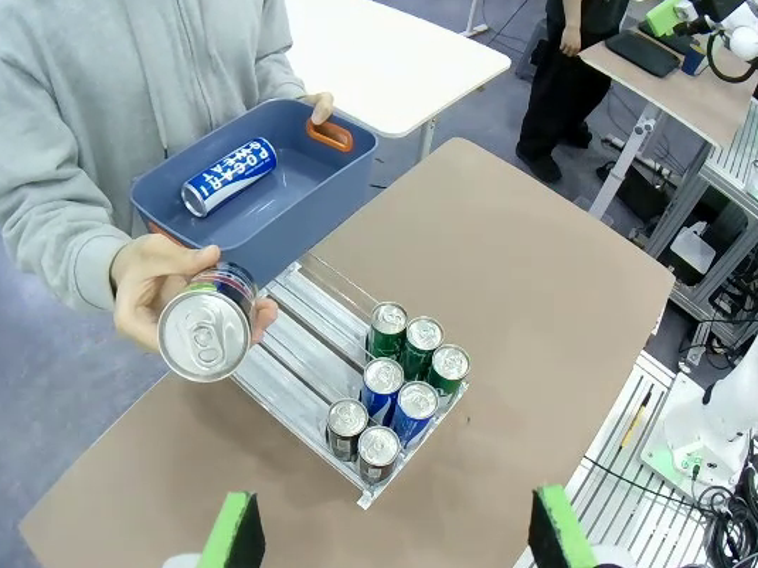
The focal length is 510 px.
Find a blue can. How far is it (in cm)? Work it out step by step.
Pixel: (384, 377)
Edges: (363, 384), (396, 395)
Size in pixels = √((396 - 363)² + (395 - 384)²) = 35 px
True size ≈ 4.5 cm
Distance = focal length · true size / size in pixels = 510 · 4.5 / 35 = 65.6 cm
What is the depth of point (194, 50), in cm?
55.1
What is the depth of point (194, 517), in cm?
65.9
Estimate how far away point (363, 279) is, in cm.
88.8
